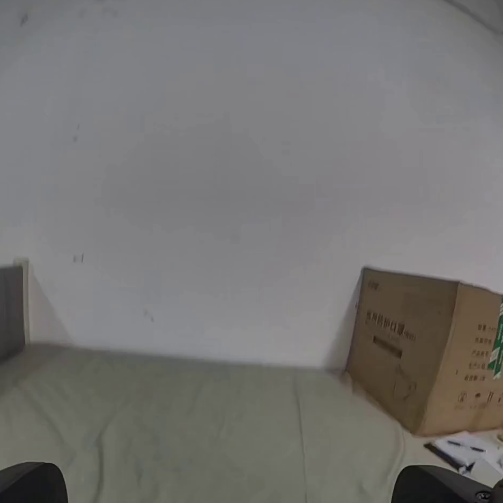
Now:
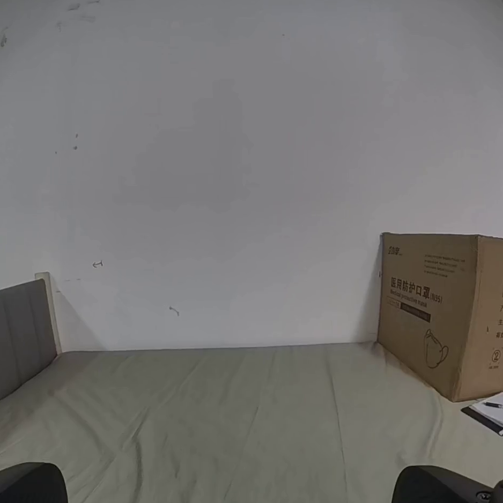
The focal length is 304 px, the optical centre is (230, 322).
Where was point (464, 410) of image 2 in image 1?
[426, 445]
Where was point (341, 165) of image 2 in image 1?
[333, 195]
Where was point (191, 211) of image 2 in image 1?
[180, 219]
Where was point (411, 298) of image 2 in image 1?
[385, 333]
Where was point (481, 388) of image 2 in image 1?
[445, 426]
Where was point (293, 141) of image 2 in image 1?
[290, 165]
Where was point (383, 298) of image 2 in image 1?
[356, 329]
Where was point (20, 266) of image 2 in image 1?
[0, 247]
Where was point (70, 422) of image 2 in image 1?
[33, 416]
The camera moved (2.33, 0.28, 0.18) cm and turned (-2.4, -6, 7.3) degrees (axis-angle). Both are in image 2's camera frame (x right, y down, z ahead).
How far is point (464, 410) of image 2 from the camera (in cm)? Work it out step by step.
Match in image 1: (426, 445)
Lens distortion: too large to triangulate
Depth ≈ 68.7 cm
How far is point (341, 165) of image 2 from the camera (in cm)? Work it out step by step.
Match in image 1: (333, 195)
Lens distortion: too large to triangulate
Depth ≈ 114.0 cm
